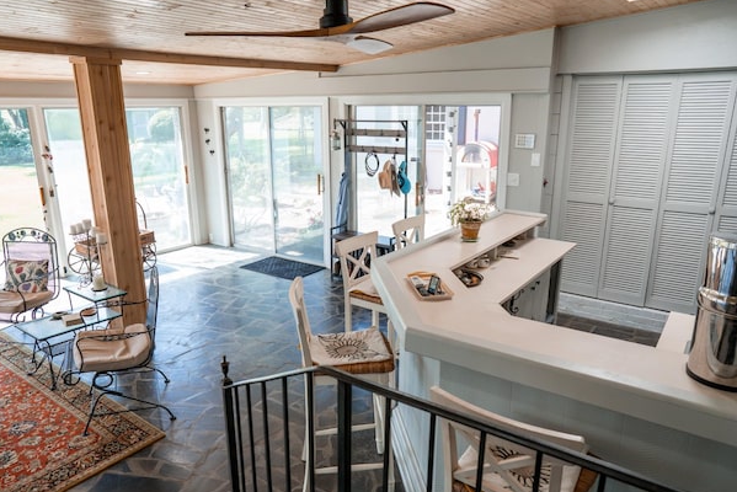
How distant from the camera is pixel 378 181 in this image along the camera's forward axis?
6.49m

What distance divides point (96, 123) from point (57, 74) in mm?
2131

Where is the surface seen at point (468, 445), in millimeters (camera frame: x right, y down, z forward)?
(429, 861, 2257)

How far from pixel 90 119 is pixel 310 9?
2.33 m

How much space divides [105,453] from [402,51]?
4630mm

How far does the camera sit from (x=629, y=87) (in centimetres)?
488

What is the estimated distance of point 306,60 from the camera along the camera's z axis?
5.92 m

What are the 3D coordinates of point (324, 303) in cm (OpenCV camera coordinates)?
(-49, 63, 578)

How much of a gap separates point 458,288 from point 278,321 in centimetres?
292

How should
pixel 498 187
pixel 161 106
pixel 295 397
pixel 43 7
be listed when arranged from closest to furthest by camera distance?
pixel 43 7 → pixel 295 397 → pixel 498 187 → pixel 161 106

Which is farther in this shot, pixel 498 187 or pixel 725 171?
pixel 498 187

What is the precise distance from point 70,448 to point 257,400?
4.02 ft

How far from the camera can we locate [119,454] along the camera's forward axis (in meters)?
3.26

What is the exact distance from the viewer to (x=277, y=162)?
7469 millimetres

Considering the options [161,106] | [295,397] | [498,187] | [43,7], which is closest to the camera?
[43,7]

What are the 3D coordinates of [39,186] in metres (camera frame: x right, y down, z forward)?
(-4.09, -0.74, 6.49)

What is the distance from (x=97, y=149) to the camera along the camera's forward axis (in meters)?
4.39

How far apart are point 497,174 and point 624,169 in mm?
1188

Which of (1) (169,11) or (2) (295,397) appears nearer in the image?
(1) (169,11)

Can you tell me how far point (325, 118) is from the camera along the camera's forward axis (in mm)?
6692

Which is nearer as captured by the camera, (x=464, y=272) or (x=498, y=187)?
(x=464, y=272)

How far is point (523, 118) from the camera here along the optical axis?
17.0ft

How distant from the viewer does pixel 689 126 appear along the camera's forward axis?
4.66 m
